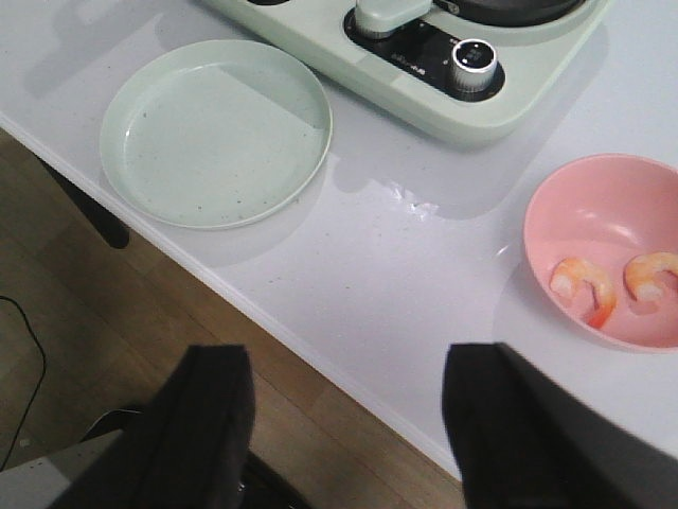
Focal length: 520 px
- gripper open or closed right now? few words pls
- open, jaws apart
- distance camera the surface at (451, 153)
- 429 mm.
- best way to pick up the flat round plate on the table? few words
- grip it by the rim
- How far off is the pink bowl at (609, 217) from whoever took this picture?
- 379 mm.
- does the surface at (307, 158) sit closer to the lens than the surface at (311, 488) does
Answer yes or no.
- Yes.
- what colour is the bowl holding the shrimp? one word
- pink
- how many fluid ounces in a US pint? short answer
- 16 fluid ounces
